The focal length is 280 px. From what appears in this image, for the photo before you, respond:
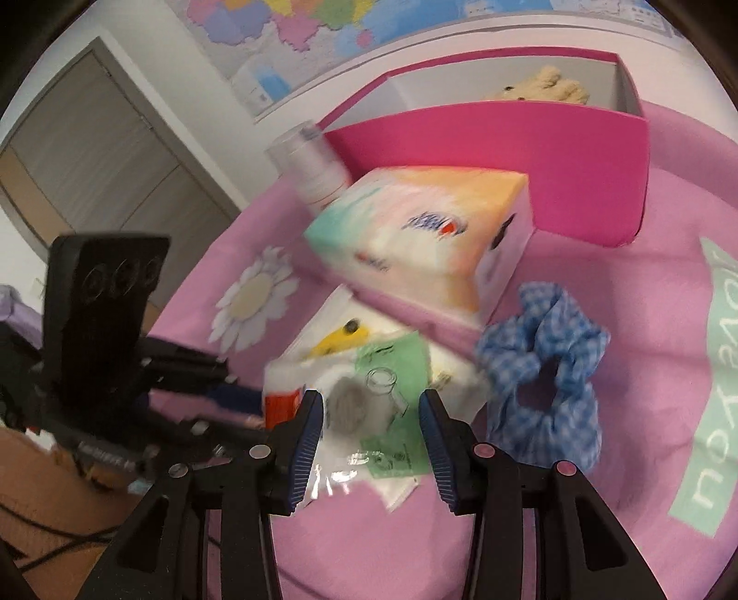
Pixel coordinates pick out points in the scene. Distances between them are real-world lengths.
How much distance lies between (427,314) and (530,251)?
0.262ft

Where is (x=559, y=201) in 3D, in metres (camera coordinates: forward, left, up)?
(0.129, -0.111, 0.073)

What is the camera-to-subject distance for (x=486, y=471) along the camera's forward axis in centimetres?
6.8

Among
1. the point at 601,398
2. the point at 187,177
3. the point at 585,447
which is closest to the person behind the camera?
the point at 585,447

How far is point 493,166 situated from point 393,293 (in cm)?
10.1

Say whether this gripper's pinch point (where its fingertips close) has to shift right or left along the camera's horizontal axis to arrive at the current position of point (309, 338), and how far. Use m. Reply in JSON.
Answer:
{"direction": "left", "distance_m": 0.042}

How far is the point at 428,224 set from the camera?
0.127 metres

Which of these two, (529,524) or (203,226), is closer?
(529,524)

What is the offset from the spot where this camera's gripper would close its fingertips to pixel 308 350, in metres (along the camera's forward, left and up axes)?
(0.052, 0.042, 0.020)

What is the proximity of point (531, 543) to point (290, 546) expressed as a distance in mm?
126

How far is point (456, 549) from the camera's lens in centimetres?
9.1

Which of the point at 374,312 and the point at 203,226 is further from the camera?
the point at 203,226

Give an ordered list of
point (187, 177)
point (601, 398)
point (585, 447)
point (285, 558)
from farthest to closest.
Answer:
point (187, 177), point (285, 558), point (601, 398), point (585, 447)

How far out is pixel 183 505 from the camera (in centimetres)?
4.9

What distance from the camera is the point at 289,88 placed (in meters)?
0.426

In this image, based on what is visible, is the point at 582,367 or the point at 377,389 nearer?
the point at 582,367

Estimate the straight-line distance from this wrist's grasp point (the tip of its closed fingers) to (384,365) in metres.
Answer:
0.018

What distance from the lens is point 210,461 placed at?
0.352 feet

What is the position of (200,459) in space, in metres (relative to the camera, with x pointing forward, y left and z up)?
(0.098, 0.075, -0.059)

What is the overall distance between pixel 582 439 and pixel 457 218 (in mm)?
106

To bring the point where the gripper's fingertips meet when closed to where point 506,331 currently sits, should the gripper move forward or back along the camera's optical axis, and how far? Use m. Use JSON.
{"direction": "back", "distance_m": 0.020}

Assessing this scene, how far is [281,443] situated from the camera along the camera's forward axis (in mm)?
82

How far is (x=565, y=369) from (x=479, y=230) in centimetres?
6.9

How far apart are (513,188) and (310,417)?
14.4 centimetres

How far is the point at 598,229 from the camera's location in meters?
0.123

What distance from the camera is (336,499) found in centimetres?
12.9

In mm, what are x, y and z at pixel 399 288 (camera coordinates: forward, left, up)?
(159, -16, 20)
